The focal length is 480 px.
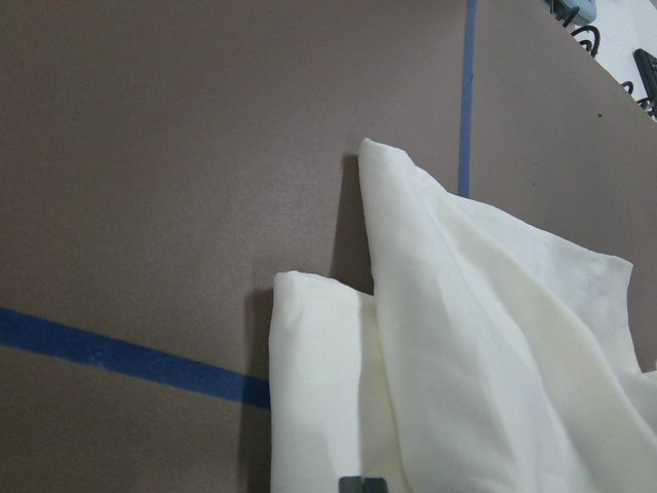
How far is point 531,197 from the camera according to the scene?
0.34 meters

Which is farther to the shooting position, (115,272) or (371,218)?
(371,218)

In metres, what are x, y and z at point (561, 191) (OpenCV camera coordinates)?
(0.179, -0.045, 0.368)

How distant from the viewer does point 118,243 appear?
0.17 metres

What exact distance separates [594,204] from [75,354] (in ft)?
1.30

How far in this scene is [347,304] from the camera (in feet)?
0.67

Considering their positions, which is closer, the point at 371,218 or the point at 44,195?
the point at 44,195

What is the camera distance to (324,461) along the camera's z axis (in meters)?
0.18

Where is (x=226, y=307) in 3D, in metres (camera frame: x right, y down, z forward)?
(-0.039, 0.022, 0.183)

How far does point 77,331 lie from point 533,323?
0.23 meters

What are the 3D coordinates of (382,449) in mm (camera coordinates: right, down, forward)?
(22, 81, 194)

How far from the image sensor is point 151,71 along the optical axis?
19.2cm

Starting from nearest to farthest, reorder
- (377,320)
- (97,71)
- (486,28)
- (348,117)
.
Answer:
(97,71) < (377,320) < (348,117) < (486,28)

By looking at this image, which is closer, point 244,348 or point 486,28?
point 244,348

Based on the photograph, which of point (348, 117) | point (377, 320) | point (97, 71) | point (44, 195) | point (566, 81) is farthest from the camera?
point (566, 81)

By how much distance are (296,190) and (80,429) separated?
0.12 meters

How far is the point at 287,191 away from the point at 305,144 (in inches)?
1.13

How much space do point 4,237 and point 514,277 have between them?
0.804ft

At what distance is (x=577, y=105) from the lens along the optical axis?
43.2cm

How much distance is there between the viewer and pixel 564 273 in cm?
32.7

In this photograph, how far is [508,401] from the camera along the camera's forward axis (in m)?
0.21

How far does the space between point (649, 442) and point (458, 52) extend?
270mm

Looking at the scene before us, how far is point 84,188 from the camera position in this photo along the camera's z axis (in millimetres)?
165
